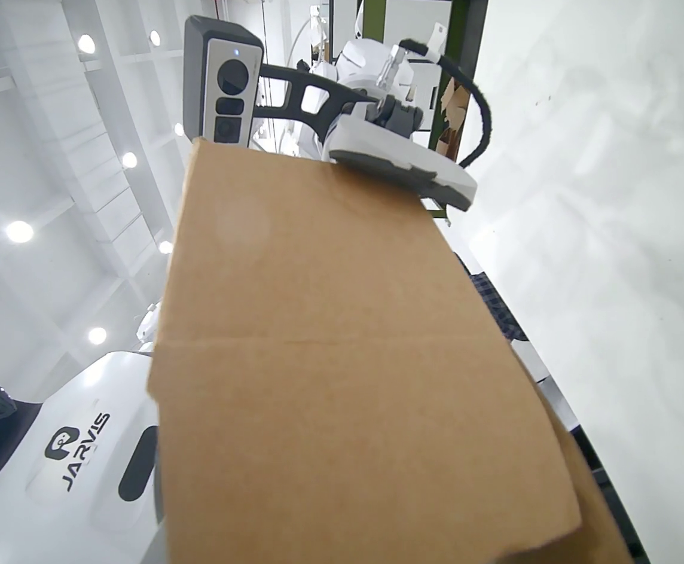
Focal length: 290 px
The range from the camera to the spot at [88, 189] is 3.548m.
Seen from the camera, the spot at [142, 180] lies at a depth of 4.373m.
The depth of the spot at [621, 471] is 0.230m.
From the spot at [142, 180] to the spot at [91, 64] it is 1.682m.
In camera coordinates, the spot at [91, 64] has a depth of 3.513m.
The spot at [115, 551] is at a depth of 0.219m.
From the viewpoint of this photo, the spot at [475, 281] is 0.619m away.
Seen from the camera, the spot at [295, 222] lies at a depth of 0.080m.
